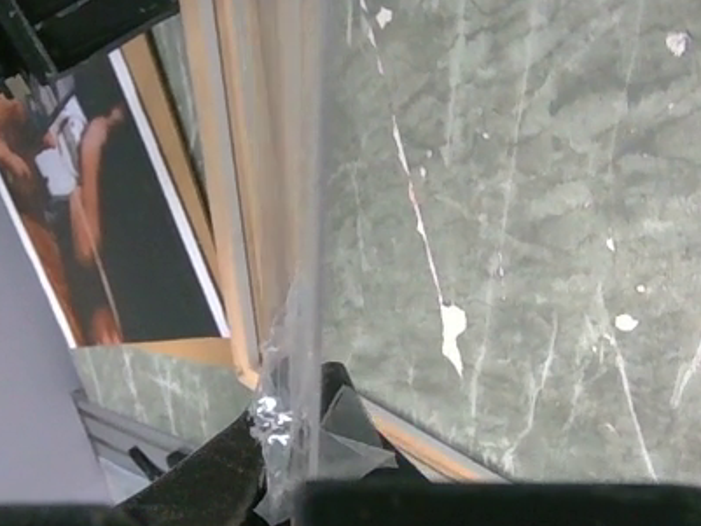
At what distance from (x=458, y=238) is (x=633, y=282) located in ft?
0.24

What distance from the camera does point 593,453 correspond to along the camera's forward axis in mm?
295

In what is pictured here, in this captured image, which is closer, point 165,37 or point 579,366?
point 579,366

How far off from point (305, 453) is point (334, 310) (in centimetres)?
28.9

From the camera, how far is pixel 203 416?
55.3cm

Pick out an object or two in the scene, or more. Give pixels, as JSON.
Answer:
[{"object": "clear transparent sheet", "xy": [306, 214]}]

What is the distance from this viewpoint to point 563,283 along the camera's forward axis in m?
0.28

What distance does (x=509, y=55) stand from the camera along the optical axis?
0.26 m

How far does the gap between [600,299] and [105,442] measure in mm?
601

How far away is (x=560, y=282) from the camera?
0.28 meters

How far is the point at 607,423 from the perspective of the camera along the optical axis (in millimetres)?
285

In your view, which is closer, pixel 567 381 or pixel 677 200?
pixel 677 200

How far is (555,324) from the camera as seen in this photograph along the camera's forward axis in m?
0.28

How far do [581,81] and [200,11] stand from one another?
0.18 meters

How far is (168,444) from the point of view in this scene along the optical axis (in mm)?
626

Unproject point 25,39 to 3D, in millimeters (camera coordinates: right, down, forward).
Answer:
(-137, -94, 319)

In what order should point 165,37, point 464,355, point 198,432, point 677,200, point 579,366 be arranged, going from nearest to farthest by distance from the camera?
point 677,200 → point 579,366 → point 464,355 → point 165,37 → point 198,432

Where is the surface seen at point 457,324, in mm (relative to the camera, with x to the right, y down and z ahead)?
(45, 26, 323)
